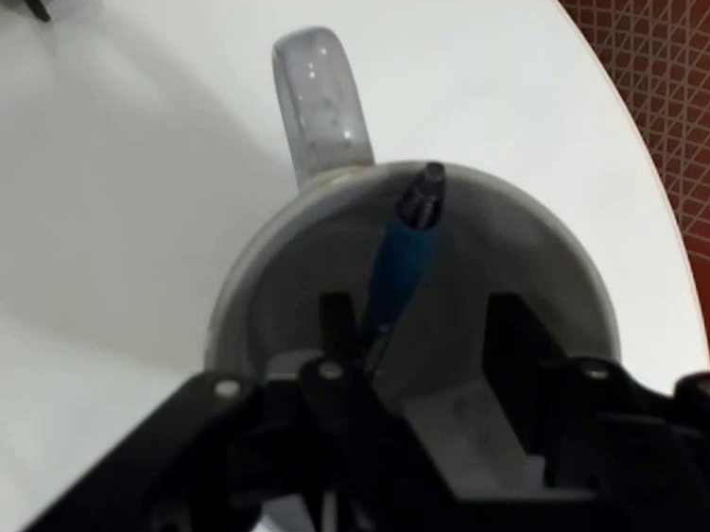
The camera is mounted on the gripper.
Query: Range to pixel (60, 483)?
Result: 25.8 cm
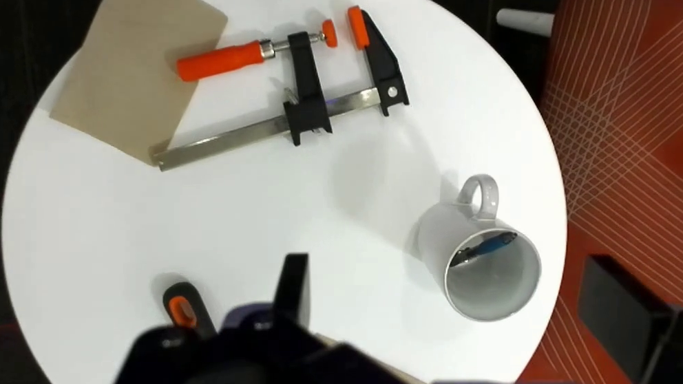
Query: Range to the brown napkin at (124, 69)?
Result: 48.8 cm
